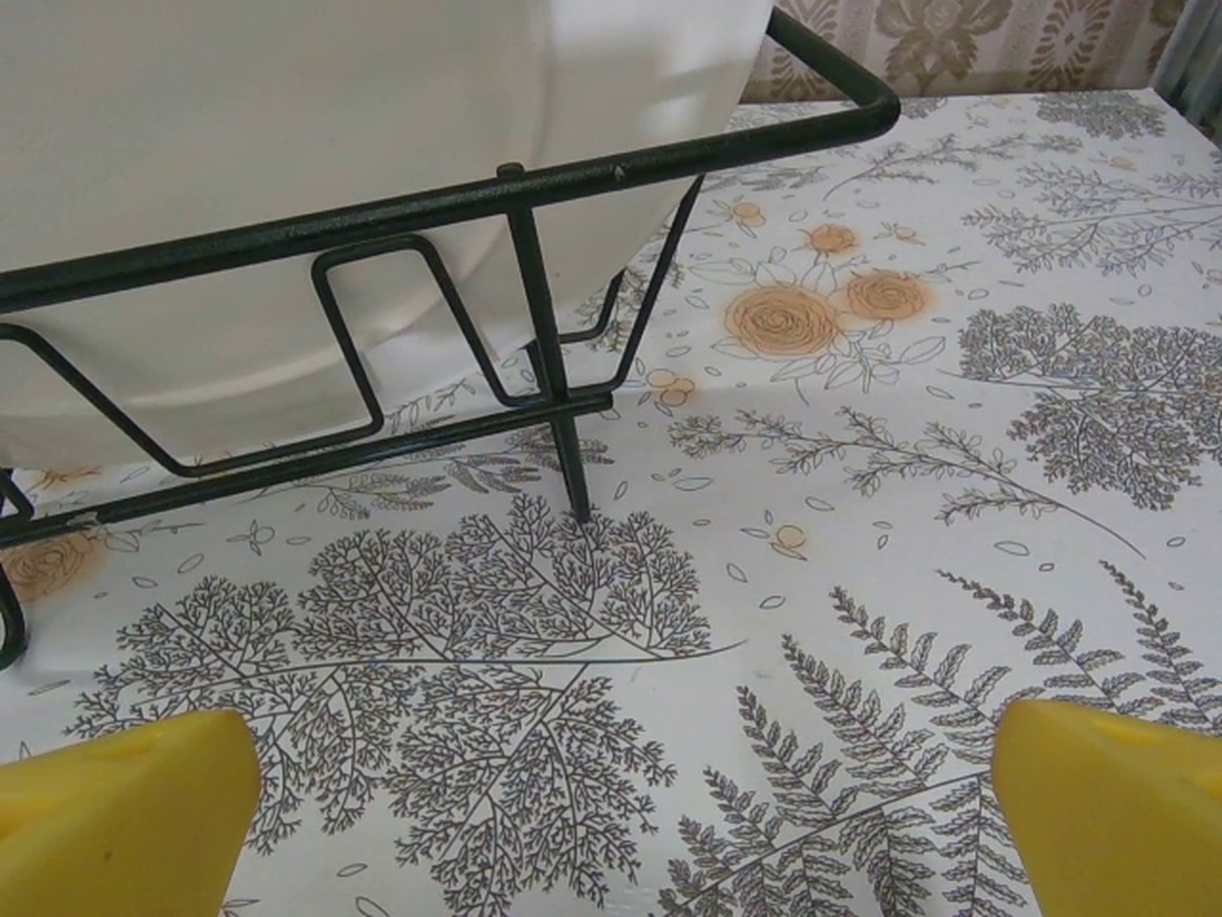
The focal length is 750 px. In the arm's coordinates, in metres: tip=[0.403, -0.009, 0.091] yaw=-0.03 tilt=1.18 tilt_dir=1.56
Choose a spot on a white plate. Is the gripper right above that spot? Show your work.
White plate: at (222, 362)
Going straight down, the gripper lands at: (640, 892)
Error right in the image ≈ -0.092 m
Error up in the image ≈ 0.095 m
Image right, in the arm's axes = (cos(yaw), sin(yaw)) = (cos(-0.03), sin(-0.03)) = (1.000, -0.030)
Image up, in the arm's axes = (-sin(yaw), cos(yaw)) = (0.030, 1.000)
Move = error right × image right + error up × image up = -0.092 × (1.000, -0.030) + 0.095 × (0.030, 1.000) = (-0.089, 0.098) m
New position = tip + move = (0.403, -0.009) + (-0.089, 0.098) = (0.314, 0.089) m
Length of the move = √((-0.089)² + 0.098²) = 0.132 m
Lined up (within 0.02 m)? 0.132 ≥ 0.02, so no
